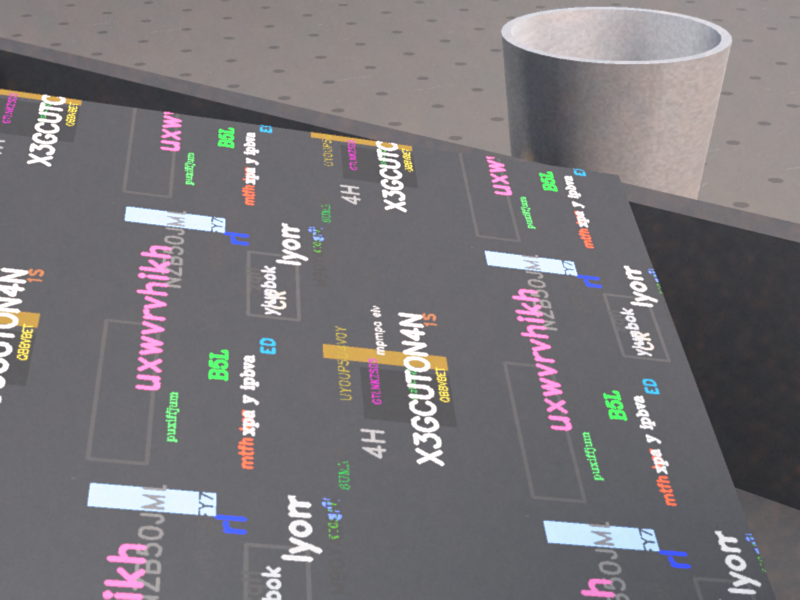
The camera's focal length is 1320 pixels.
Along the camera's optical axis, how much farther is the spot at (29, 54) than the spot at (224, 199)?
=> 0.215 metres
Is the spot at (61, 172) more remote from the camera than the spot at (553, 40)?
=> no
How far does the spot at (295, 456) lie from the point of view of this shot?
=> 0.203 metres
